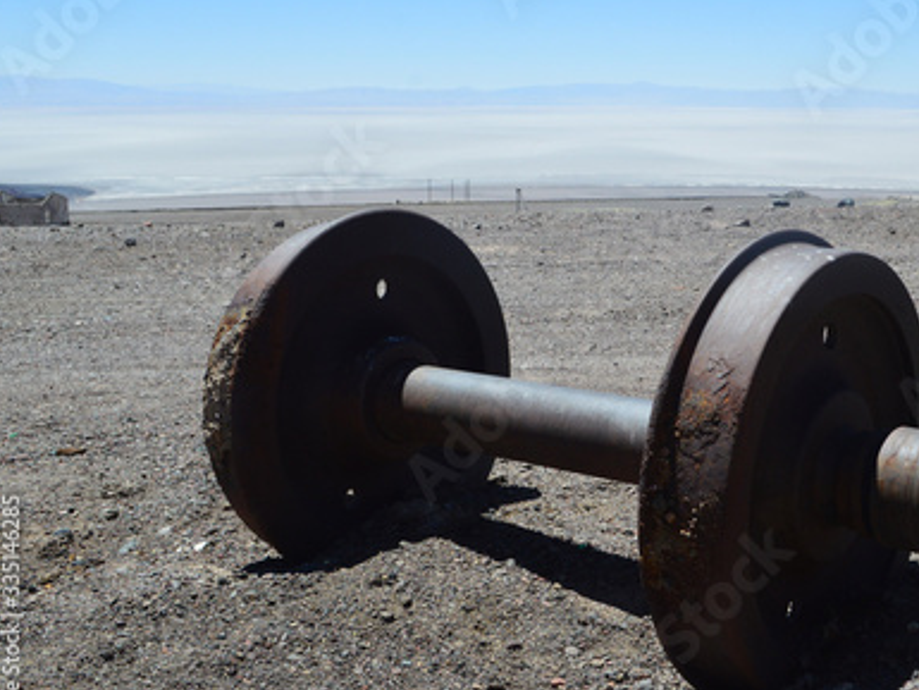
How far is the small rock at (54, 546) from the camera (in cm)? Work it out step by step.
Endpoints: (70, 529), (44, 559)
Physical span ≈ 16.1 cm
Apparent span = √((70 − 44)² + (559 − 529)²) = 40 px
Focal length ≈ 1180 px
Distance = focal length × physical span ÷ apparent span = 1180 × 16.1 ÷ 40 = 474.9 cm
